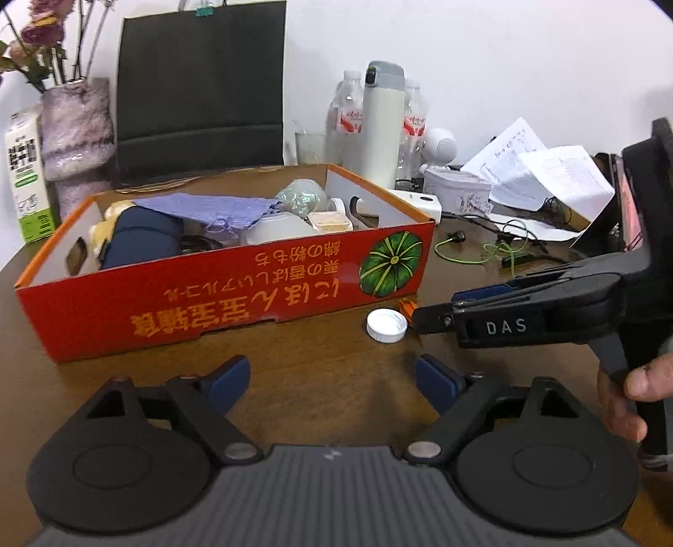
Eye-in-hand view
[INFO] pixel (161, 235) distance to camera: 24.0 centimetres
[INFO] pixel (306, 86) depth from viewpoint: 49.1 centimetres
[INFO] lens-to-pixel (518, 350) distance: 21.8 centimetres
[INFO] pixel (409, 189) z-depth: 56.8 centimetres
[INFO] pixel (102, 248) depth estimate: 20.4 centimetres
